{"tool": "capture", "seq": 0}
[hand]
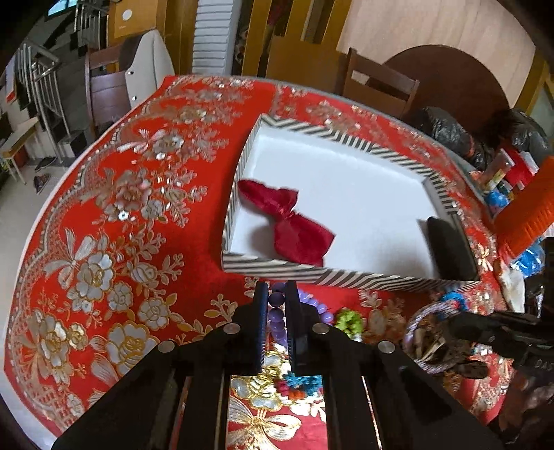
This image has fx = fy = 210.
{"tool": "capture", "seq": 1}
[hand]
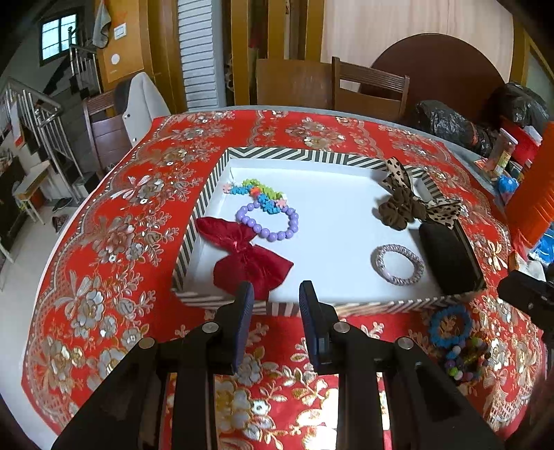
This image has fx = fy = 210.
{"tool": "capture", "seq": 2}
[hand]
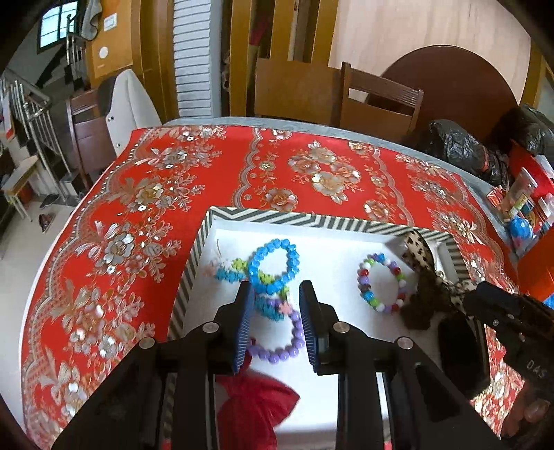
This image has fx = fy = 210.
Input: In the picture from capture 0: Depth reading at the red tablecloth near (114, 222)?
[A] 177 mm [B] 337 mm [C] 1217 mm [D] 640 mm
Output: A
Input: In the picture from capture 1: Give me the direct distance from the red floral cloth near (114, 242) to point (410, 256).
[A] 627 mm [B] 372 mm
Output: B
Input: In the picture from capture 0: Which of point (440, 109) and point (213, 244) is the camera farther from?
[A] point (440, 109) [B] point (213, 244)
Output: A
